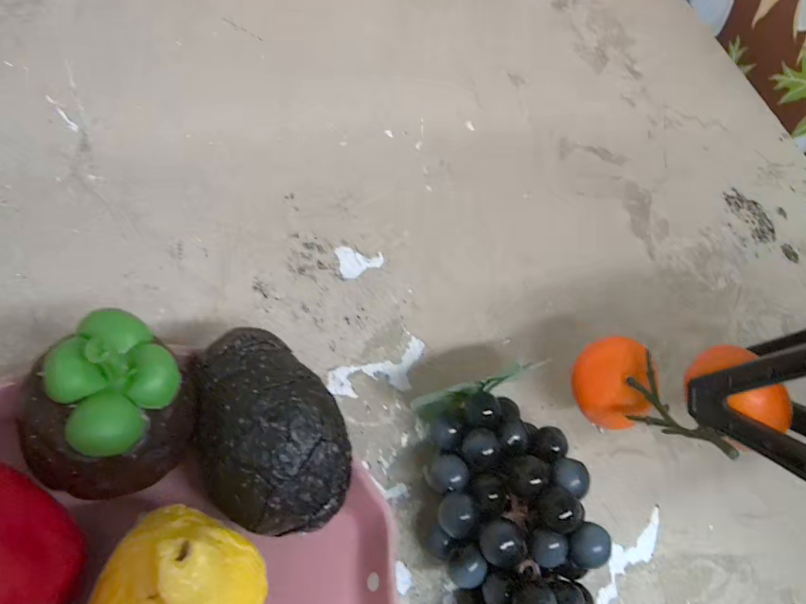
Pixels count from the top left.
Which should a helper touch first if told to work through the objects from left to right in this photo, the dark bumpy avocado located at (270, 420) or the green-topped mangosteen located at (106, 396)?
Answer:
the green-topped mangosteen
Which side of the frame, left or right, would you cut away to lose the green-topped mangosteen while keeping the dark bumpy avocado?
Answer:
left
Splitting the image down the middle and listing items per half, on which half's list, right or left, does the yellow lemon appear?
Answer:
left
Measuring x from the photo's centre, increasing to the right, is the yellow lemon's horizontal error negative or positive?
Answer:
negative
